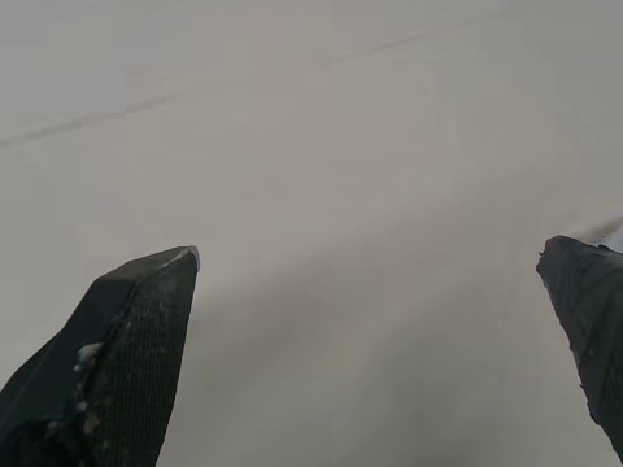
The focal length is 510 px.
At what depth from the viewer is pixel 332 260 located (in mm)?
170

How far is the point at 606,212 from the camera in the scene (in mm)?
181

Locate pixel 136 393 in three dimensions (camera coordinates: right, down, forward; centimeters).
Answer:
(-2.4, 2.2, 7.2)

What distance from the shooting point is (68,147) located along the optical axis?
20.4 cm

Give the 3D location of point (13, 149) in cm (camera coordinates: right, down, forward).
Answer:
(-11.6, -3.3, 20.3)

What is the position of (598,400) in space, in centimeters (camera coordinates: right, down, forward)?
(4.6, 2.7, 8.0)

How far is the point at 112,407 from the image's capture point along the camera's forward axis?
0.07 meters

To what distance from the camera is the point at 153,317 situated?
79 mm

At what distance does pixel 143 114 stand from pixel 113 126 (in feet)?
0.04

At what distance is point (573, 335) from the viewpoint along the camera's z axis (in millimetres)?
89

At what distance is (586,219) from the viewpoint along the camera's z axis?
0.584ft

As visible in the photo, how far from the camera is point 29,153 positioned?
20.2 centimetres

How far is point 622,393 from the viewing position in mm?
74
